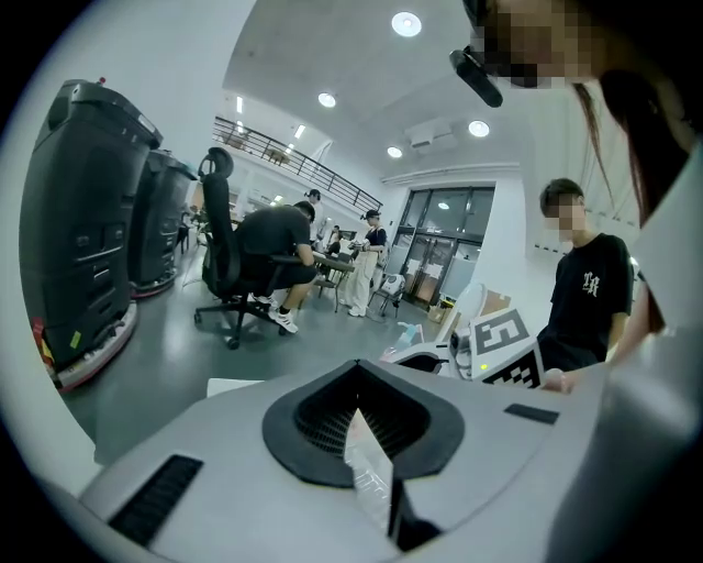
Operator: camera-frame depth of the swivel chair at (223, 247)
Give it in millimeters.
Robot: 763 mm
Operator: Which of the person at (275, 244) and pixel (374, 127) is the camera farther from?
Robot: pixel (374, 127)
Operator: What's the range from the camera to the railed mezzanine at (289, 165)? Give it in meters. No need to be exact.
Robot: 4.65 m
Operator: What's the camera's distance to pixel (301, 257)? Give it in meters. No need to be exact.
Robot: 1.10 m
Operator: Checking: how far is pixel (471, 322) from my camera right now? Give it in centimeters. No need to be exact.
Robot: 17 cm
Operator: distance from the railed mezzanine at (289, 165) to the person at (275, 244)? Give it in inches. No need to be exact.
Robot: 211 in
